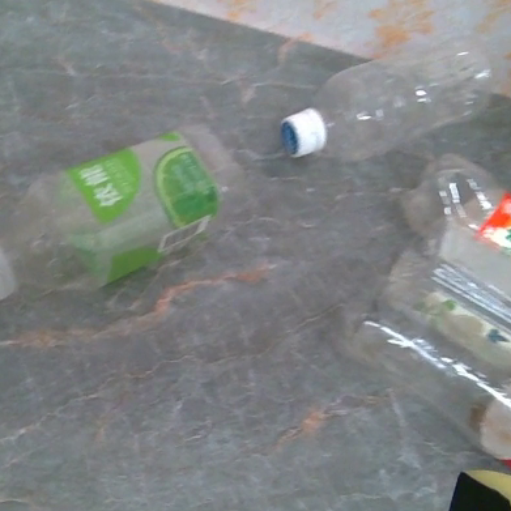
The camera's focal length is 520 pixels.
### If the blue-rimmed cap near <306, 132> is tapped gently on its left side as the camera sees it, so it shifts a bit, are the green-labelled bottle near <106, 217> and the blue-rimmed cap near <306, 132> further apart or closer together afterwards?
further apart

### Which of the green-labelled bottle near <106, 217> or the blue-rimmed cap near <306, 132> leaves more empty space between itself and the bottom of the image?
the blue-rimmed cap

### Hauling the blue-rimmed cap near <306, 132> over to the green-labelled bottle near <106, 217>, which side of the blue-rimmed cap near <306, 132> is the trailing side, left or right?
right

